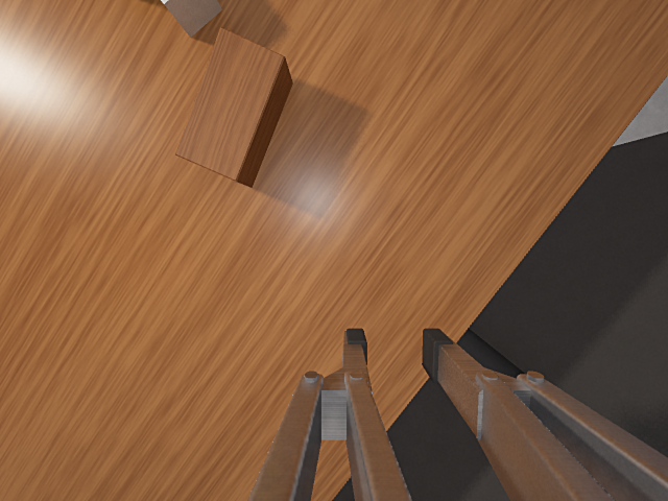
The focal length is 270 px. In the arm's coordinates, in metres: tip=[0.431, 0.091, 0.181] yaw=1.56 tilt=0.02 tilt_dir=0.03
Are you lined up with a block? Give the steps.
Block: pixel (236, 109)
Going straight down, the gripper lands at: (365, 288)
Offset right in the image: about -0.102 m
Offset up in the image: about 0.146 m
Image right, in the arm's axes = (cos(yaw), sin(yaw)) = (cos(1.56), sin(1.56)) = (0.011, 1.000)
Image up, in the arm's axes = (-sin(yaw), cos(yaw)) = (-1.000, 0.011)
Move = offset right * image right + offset up * image up = -0.102 * (0.011, 1.000) + 0.146 * (-1.000, 0.011) = (-0.147, -0.100) m
New position = tip + move = (0.431, 0.091) + (-0.147, -0.100) = (0.284, -0.009) m
Distance to move = sqrt((-0.147)^2 + (-0.100)^2) = 0.178 m
Lined up (within 0.02 m)? 0.178 >= 0.02, so no
